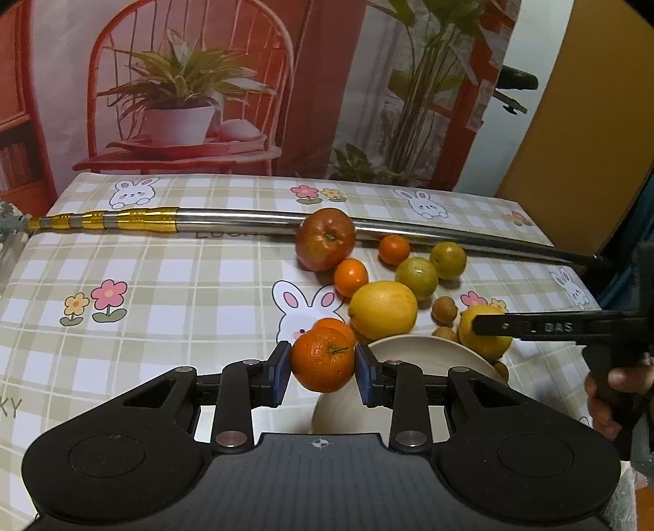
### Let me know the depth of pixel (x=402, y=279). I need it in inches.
Close to 12.2 inches.

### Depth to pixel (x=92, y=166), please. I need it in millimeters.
Somewhere near 488 millimeters.

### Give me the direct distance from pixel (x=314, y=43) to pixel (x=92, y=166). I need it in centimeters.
About 52.0 centimeters apart.

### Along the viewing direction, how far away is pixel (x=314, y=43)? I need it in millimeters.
Its depth is about 449 millimeters.

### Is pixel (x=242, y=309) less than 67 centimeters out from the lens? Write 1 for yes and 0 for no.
1

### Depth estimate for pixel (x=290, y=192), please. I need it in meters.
Roughly 0.433 meters from the viewpoint.

